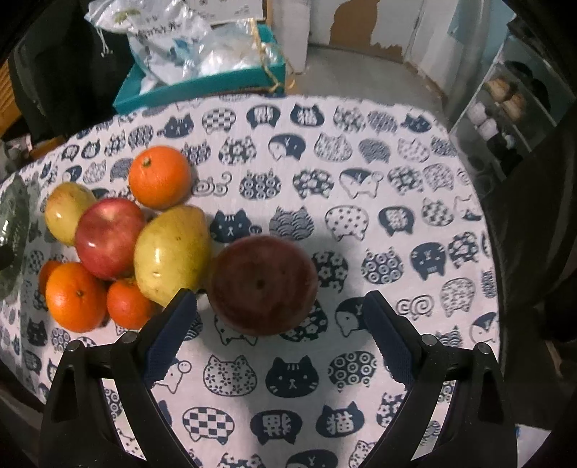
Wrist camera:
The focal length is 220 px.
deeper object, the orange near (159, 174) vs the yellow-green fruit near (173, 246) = orange
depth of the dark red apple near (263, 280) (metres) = 0.126
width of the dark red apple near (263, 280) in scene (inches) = 2.7
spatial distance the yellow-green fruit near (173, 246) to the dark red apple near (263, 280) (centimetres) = 6.4
